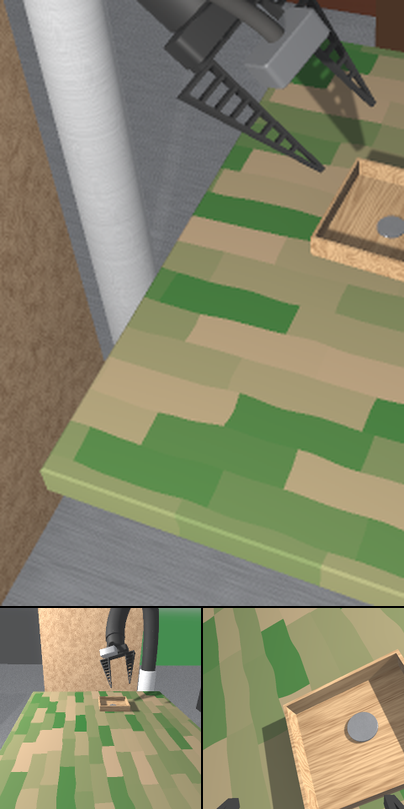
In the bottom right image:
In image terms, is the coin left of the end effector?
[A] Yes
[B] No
B
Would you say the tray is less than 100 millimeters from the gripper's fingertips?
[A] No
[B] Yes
B
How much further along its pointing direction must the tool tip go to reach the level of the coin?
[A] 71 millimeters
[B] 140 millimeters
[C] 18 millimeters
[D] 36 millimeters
A
